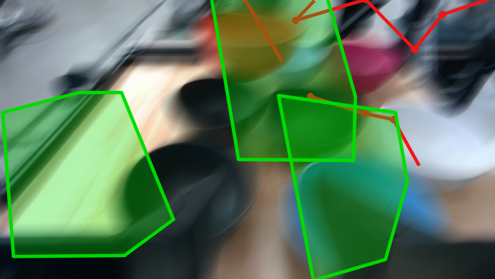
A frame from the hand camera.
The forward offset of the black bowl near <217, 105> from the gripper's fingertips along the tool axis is 37.7 cm.
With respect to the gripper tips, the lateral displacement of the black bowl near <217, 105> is 7.2 cm left.
